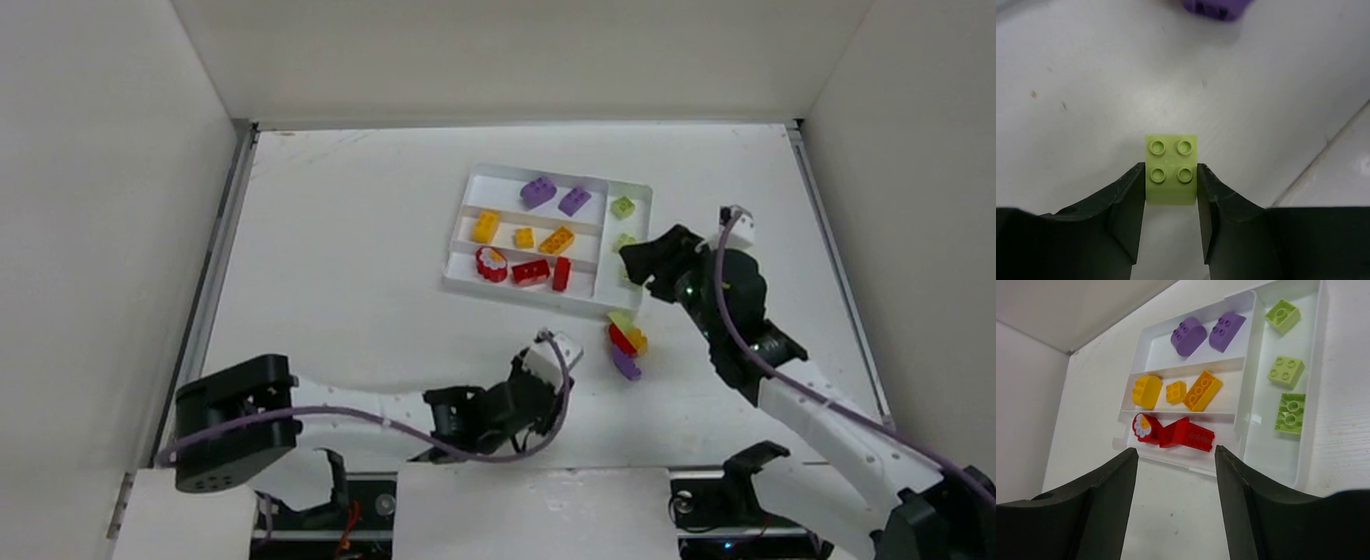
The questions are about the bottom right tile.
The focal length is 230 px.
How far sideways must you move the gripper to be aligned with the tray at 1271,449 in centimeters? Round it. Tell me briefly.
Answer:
Looks like 11 cm to the right.
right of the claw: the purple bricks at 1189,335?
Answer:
yes
